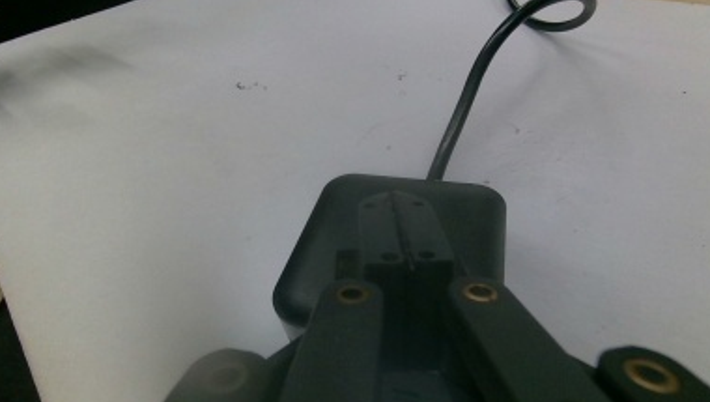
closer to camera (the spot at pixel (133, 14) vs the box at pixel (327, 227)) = box at pixel (327, 227)
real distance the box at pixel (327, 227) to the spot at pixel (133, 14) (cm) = 53.6
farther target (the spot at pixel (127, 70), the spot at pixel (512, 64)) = spot at pixel (127, 70)
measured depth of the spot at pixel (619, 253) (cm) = 17.2
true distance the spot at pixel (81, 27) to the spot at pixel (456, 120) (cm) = 51.8
